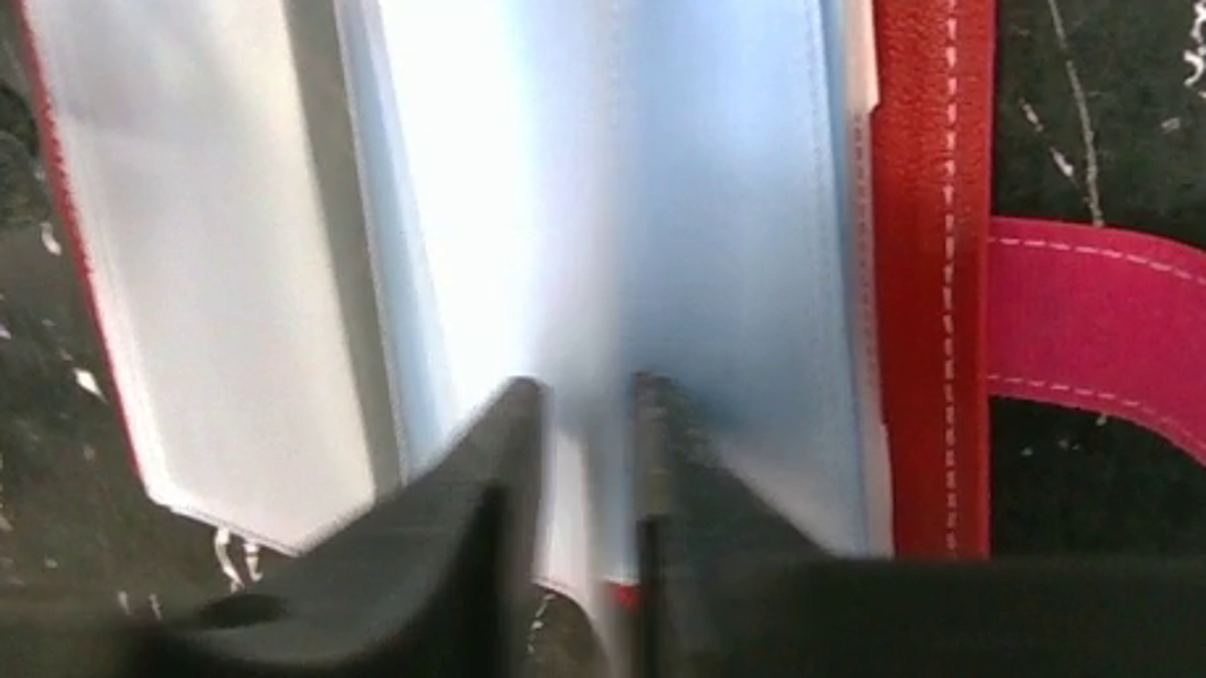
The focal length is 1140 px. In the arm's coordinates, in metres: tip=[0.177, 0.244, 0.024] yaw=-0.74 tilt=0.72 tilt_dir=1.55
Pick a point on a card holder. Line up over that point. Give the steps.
Card holder: pixel (934, 151)
Going straight down, the gripper lands at: (585, 402)
Gap right in the picture ≈ 0.041 m
Gap up in the picture ≈ 0.038 m
Picture right, in the arm's axes = (cos(yaw), sin(yaw)) = (cos(-0.74), sin(-0.74)) = (0.738, -0.674)
Picture up, in the arm's axes = (-sin(yaw), cos(yaw)) = (0.674, 0.738)
Move = gap right × picture right + gap up × picture up = 0.041 × (0.738, -0.674) + 0.038 × (0.674, 0.738) = (0.056, 0.000) m
New position = tip + move = (0.177, 0.244) + (0.056, 0.000) = (0.233, 0.244) m
Length of the move = √(0.056² + 0.000²) = 0.056 m
Already lined up (within 0.02 m)? 0.056 ≥ 0.02, so no
